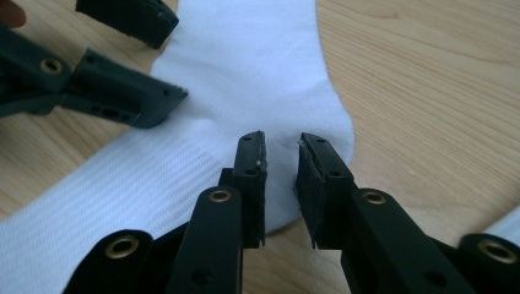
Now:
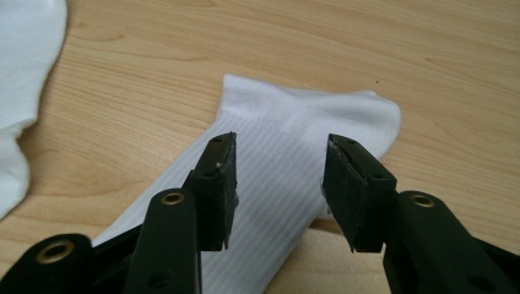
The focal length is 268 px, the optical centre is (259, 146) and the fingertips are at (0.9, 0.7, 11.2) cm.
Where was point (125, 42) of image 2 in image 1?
[402, 23]
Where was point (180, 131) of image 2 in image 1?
[499, 151]
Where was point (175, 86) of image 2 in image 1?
[478, 91]
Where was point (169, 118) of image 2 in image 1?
[481, 130]
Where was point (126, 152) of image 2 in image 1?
[438, 162]
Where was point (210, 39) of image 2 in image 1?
[506, 39]
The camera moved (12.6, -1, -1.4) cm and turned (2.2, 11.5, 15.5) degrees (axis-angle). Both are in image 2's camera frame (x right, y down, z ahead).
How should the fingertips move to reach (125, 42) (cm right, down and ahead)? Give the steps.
In image 1: (402, 23)
Lens distortion: small
Corrected for the turn = (402, 23) rotated by (-2.2, -11.5, -15.5) degrees = (305, 19)
Disparity in x = 305 − 125 = 180 px
Pixels from centre = 305 − 259 = 46 px
Depth = (focal length × move right − pixels from centre × move ahead) / disparity = (268 × 12.6 − 46 × (-1.4)) / 180 = (3376.8 − (-64.4)) / 180 = 3441.2 / 180 = 19.1 cm
Right of the camera = (x − centre x) × depth / focal length = (125 − 259) × 19.1 / 268 = -9.6 cm
Down from the camera = (y − centre y) × depth / focal length = (42 − 146) × 19.1 / 268 = -7.4 cm
From the fingertips = (right, down, depth) − fingertips = (-9.6, -7.4, 19.1) − (0.9, 0.7, 11.2) = (-10.5, -8.1, 7.9) cm
Would the fingertips close on that exact spot? no
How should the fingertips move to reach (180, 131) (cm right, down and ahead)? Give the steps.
In image 1: (499, 151)
Lens distortion: small
Corrected for the turn = (499, 151) rotated by (-2.2, -11.5, -15.5) degrees = (411, 111)
Disparity in x = 411 − 180 = 231 px
Pixels from centre = 411 − 259 = 152 px
Depth = (focal length × move right − pixels from centre × move ahead) / disparity = (268 × 12.6 − 152 × (-1.4)) / 231 = (3376.8 − (-212.8)) / 231 = 3589.6 / 231 = 15.5 cm
Right of the camera = (x − centre x) × depth / focal length = (180 − 259) × 15.5 / 268 = -4.6 cm
Down from the camera = (y − centre y) × depth / focal length = (131 − 146) × 15.5 / 268 = -0.9 cm
From the fingertips = (right, down, depth) − fingertips = (-4.6, -0.9, 15.5) − (0.9, 0.7, 11.2) = (-5.5, -1.6, 4.3) cm
Would the fingertips close on that exact spot? no
